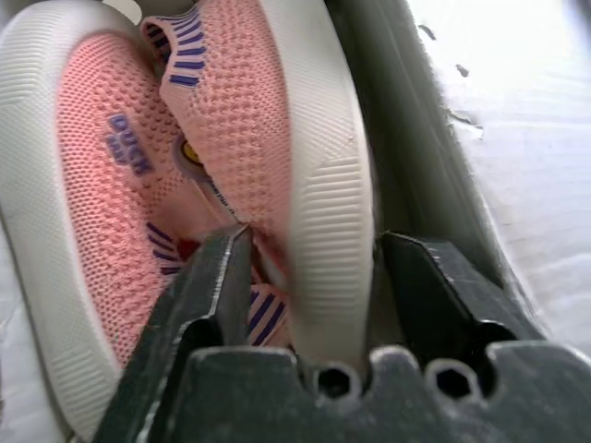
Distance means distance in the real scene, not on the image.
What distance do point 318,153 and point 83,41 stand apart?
8.1 cm

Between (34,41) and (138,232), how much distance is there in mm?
59

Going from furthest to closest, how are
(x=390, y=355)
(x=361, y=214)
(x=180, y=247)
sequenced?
(x=180, y=247) → (x=361, y=214) → (x=390, y=355)

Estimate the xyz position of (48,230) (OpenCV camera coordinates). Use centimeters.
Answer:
(-6.1, 0.2, 9.0)

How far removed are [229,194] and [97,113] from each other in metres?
0.05

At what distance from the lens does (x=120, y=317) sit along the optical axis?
0.09 meters

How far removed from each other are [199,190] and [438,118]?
0.07 metres

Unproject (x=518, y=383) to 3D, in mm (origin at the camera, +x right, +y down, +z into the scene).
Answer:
(34, 25, 55)

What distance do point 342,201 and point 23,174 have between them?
8.1 centimetres

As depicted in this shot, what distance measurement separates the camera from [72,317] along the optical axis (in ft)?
0.28

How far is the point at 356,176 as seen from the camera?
3.23 inches

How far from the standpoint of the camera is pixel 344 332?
0.09m

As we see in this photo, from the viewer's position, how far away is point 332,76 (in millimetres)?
90

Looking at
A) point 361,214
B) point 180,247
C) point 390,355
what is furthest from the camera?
point 180,247

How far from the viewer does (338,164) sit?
0.276 ft

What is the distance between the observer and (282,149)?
93 mm

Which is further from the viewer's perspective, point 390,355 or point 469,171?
point 469,171

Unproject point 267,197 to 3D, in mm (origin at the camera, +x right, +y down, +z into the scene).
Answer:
(-6, -6, 97)

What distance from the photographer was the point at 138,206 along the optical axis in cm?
10.8

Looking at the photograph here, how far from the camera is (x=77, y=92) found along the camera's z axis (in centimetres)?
10.4

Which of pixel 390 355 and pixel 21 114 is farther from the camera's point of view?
pixel 21 114

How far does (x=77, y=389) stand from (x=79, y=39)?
0.10m

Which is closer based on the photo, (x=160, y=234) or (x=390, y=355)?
(x=390, y=355)
